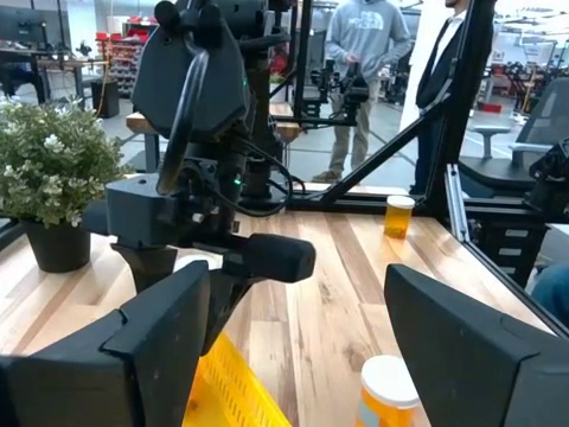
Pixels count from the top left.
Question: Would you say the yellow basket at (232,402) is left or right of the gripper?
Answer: left

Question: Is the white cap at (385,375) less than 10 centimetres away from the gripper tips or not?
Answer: nope

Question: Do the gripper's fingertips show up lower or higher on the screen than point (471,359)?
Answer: higher

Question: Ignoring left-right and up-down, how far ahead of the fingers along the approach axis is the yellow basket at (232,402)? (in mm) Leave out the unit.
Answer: 139

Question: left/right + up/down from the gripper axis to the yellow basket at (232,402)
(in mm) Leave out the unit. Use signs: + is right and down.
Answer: -39, 187

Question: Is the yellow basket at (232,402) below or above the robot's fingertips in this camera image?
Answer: below

